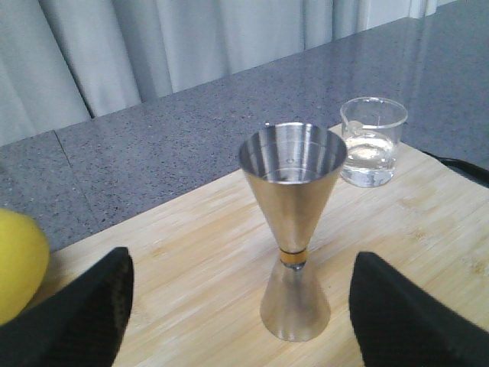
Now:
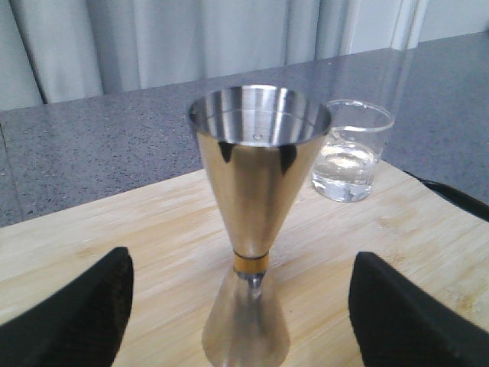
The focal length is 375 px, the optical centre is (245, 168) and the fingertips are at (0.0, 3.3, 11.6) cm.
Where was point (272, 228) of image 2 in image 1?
[308, 231]
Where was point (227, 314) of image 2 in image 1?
[278, 294]
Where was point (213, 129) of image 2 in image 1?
[255, 163]
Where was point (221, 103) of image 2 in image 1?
[259, 140]
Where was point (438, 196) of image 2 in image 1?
[455, 173]
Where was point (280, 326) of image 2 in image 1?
[321, 299]
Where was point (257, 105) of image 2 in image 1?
[288, 137]
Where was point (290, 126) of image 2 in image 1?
[316, 152]
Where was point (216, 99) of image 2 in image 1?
[255, 138]
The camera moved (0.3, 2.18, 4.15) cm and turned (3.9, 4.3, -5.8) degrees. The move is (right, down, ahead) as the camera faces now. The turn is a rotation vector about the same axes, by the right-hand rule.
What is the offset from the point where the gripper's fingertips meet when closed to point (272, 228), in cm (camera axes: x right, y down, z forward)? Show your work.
Same point in image 1: (308, 231)
Lens distortion: small
Corrected for the turn = (308, 231) rotated by (-3.9, -4.3, 5.8) degrees = (272, 262)
Shift in y = 262 - 228 = 34 px
Pixels from centre = 262 - 168 = 94 px
Depth = (focal length · move down - pixels from centre · move ahead) / shift = (375 · 2.18 - 94 · 4.15) / 34 = (817.5 - 390.1) / 34 = 427.4 / 34 = 12.6 cm
Right of the camera = (x - centre x) · depth / focal length = (272 - 245) · 12.6 / 375 = 0.9 cm
Down from the camera = (y - centre y) · depth / focal length = (228 - 168) · 12.6 / 375 = 2.0 cm
Offset = (right, down, depth) - fingertips = (0.9, 2.0, 12.6) - (0.0, 3.3, 11.6) = (0.9, -1.3, 1.0) cm
Between the fingers? maybe
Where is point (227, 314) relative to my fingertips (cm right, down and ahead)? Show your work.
Same point in image 1: (278, 294)
Lens distortion: small, but the shift is too small to rely on once the turn is undone
Depth by eye ≈ 16.6 cm
Right of the camera = (x - centre x) · depth / focal length = (227 - 245) · 16.6 / 375 = -0.8 cm
Down from the camera = (y - centre y) · depth / focal length = (314 - 168) · 16.6 / 375 = 6.5 cm
Offset = (right, down, depth) - fingertips = (-0.8, 6.5, 16.6) - (0.0, 3.3, 11.6) = (-0.8, 3.2, 5.0) cm
Between the fingers? no
